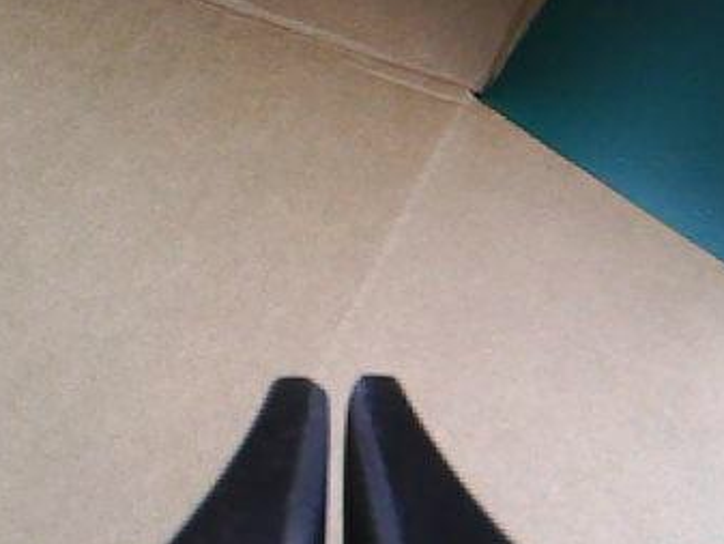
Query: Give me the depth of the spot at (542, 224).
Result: 0.284 m
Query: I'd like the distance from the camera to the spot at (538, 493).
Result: 0.248 m
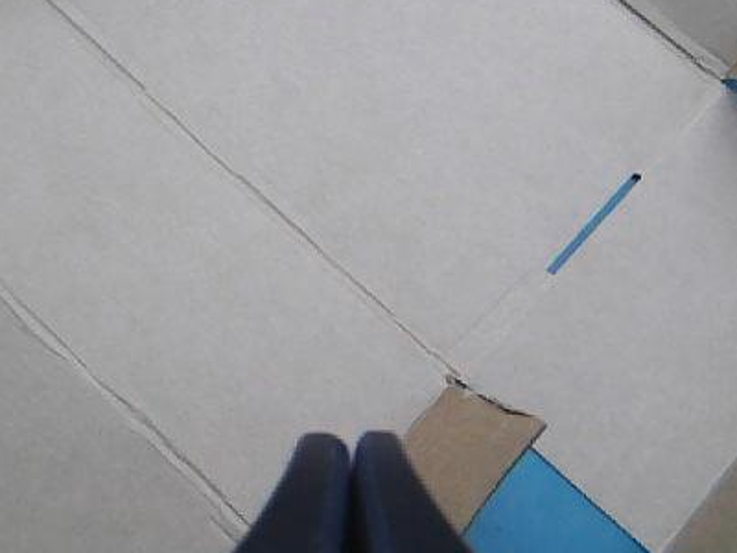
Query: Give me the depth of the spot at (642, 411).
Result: 0.376 m
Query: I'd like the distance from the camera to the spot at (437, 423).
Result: 0.350 m
